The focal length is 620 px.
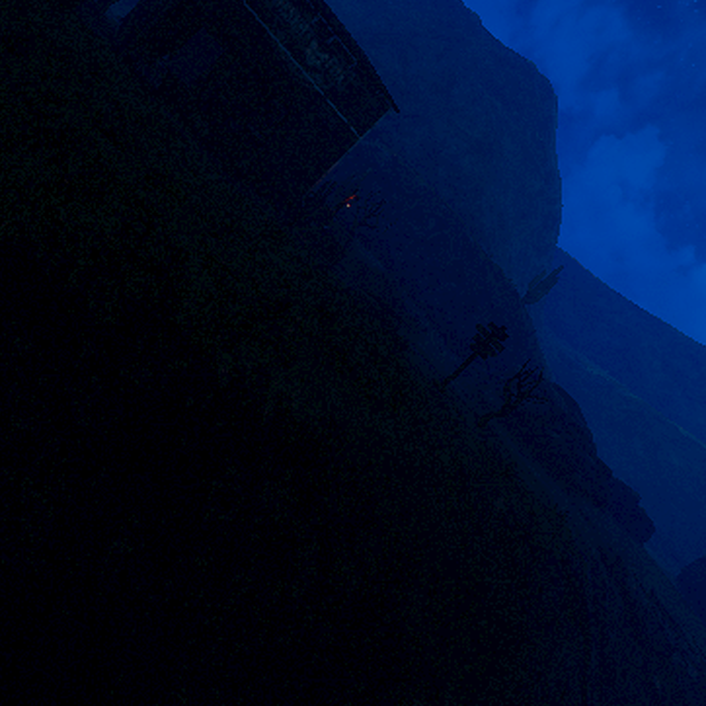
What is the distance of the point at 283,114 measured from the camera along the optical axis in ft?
84.4

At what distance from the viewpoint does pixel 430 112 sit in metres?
56.7

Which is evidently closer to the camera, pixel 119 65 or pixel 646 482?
pixel 119 65

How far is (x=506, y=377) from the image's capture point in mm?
38506

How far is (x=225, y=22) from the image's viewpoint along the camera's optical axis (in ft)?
68.1

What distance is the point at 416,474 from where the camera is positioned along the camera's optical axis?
17690 mm

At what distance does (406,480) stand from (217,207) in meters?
8.96

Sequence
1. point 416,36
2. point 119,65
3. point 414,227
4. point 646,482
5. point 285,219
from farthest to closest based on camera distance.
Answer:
point 646,482 > point 416,36 > point 414,227 > point 285,219 > point 119,65

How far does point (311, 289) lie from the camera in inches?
748

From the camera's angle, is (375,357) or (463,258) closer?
(375,357)

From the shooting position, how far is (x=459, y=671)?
1701cm

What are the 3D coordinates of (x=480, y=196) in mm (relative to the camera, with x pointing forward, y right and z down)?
(54740, 11216, -14004)

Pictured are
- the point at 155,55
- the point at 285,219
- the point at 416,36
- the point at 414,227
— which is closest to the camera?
the point at 155,55

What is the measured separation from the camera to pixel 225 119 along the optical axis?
78.7 ft

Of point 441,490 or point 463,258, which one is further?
point 463,258

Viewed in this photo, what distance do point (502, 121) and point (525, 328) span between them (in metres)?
25.5

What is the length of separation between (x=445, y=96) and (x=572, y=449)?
37.4m

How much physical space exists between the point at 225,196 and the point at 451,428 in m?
10.3

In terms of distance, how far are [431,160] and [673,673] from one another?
39.3 m

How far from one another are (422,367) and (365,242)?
18664mm

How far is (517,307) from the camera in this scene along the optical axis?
46.3 metres

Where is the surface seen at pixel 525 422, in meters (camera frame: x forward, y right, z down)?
(36.26, 9.31, 3.50)

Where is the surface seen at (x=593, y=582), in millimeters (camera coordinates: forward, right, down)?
(28896, 9845, 9189)
